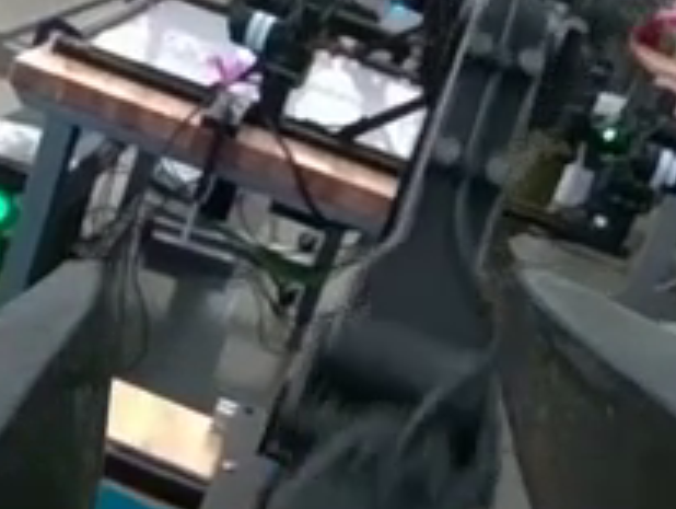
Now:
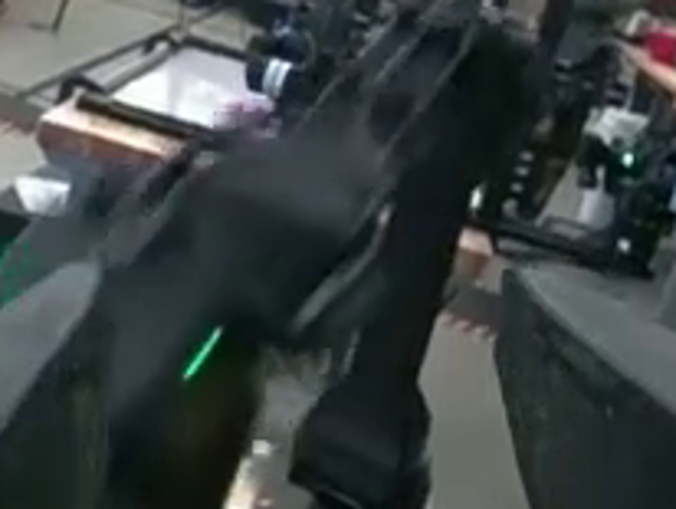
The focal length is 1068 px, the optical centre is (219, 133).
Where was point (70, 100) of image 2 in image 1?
[46, 43]
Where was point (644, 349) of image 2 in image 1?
on the gripper
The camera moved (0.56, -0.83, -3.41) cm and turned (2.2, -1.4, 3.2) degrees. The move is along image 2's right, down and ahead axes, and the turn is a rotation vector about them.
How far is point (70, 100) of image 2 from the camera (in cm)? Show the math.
Match in image 1: (46, 43)
Lens distortion: small
Corrected for the turn = (46, 43) rotated by (-2.2, 1.4, -3.2) degrees = (69, 93)
Parallax in y = 93 − 100 = -7 px, too small to triangulate
Depth ≈ 190.2 cm
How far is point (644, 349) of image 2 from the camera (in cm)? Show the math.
Match in image 1: it moves with the camera, so can't triangulate
Depth ≈ 8.3 cm
